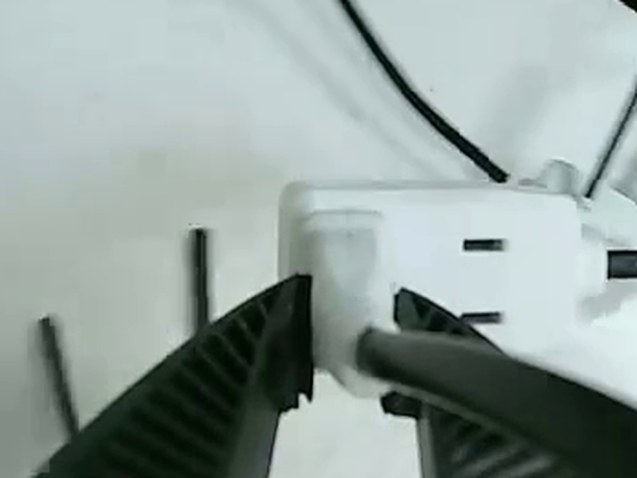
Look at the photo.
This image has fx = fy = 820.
Estimate depth: the point at x=370, y=116. Use inches. Just the number.
Answer: 11.4
How far away from the viewer does the point at x=229, y=350 sit? Use inches. Just the number.
Answer: 4.6
What depth does the camera see the white outlet block located at x=509, y=249 at? Use inches. Just the number.
Answer: 5.7
Which is nearer in depth, the white two-prong plug located at x=339, y=268 or the point at x=597, y=246?
Answer: white two-prong plug located at x=339, y=268
Measure the straight-line distance from the white outlet block located at x=509, y=249 to the white two-prong plug located at x=339, y=268. Use inches. Just the number.
Answer: 1.5
From the camera, how far is the point at x=185, y=398? Use inches. Just the number.
Answer: 4.2
